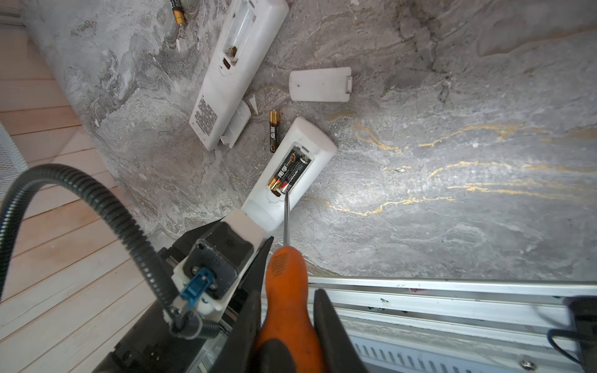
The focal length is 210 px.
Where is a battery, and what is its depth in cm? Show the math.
Position in the image: (303, 162)
Edges: (282, 191), (306, 156)
Size in the image = sqrt((306 - 282)^2 + (191 - 156)^2) = 42 px
Real size: about 4.2 cm
Depth = focal length * real size / size in the image = 210 * 4.2 / 42 = 21.0 cm
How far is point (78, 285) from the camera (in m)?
0.54
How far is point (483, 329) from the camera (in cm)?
19.3
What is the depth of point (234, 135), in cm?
26.3
